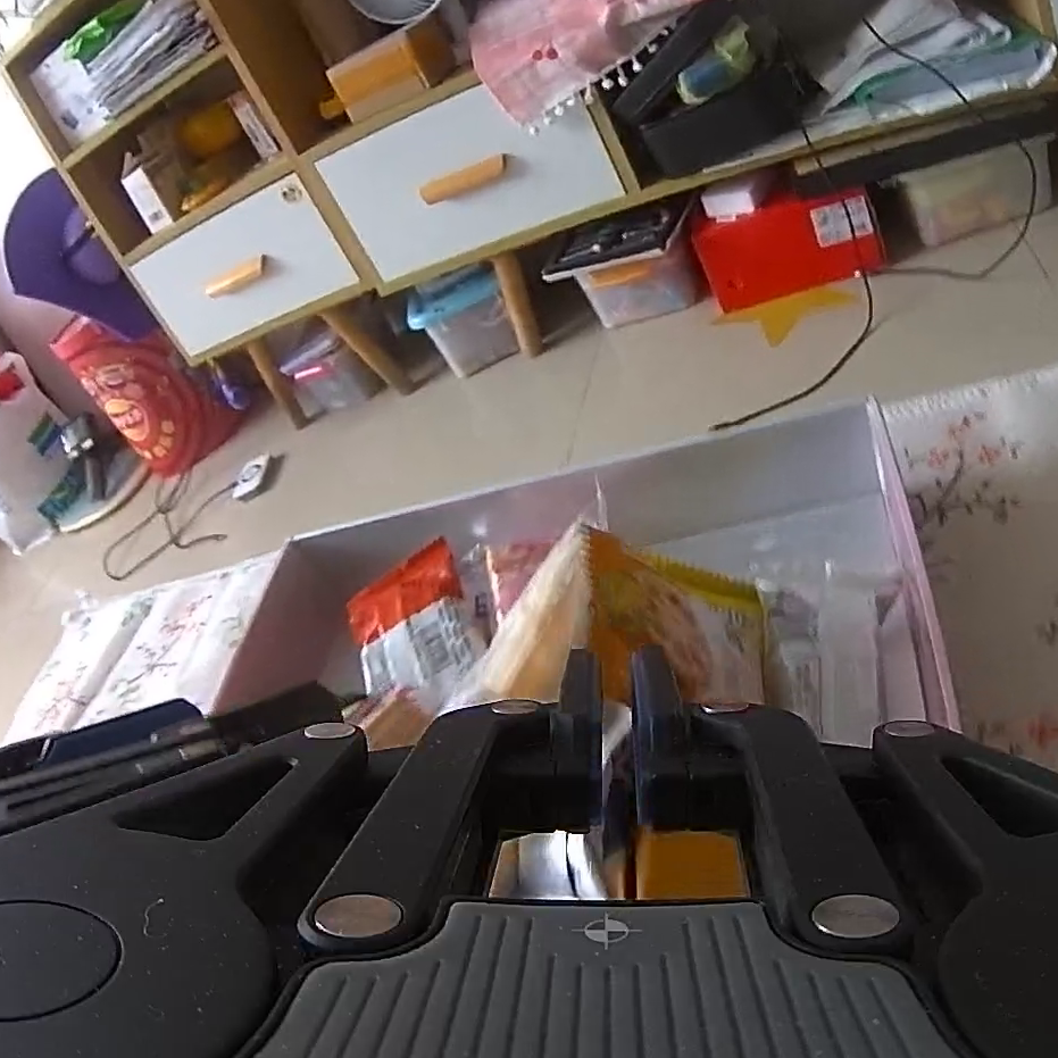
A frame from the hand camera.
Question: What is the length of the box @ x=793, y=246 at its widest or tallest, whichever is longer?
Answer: close to 215 mm

